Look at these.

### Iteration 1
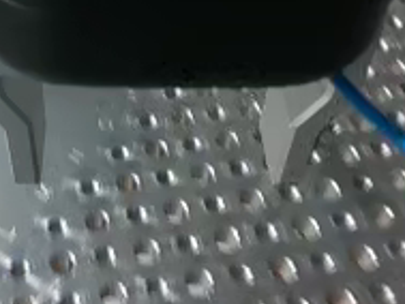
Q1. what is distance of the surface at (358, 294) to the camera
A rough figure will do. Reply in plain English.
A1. It's roughly 22 cm from the lens.


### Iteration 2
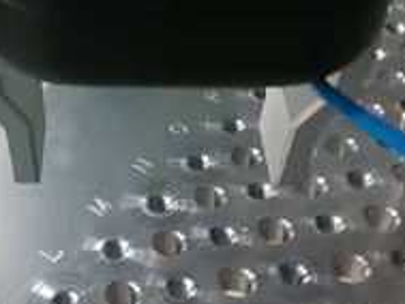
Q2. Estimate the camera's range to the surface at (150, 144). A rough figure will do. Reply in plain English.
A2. 20 cm.

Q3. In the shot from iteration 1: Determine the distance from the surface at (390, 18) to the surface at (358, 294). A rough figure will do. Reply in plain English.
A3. About 15 cm apart.

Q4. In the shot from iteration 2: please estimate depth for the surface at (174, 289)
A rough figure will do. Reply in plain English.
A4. Maybe 16 cm.

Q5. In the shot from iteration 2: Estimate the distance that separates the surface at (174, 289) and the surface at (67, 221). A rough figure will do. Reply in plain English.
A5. Best guess: 4 cm.

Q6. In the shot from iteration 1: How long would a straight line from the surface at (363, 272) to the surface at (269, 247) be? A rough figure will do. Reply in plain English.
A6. Best guess: 3 cm.

